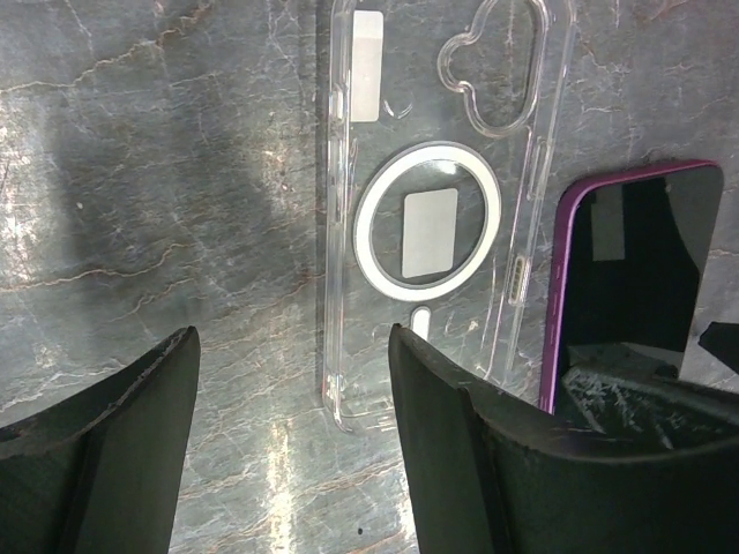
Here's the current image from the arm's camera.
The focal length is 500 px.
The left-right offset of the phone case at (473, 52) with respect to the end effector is 5.6 centimetres right.
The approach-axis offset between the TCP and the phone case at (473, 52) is 7.2 centimetres.
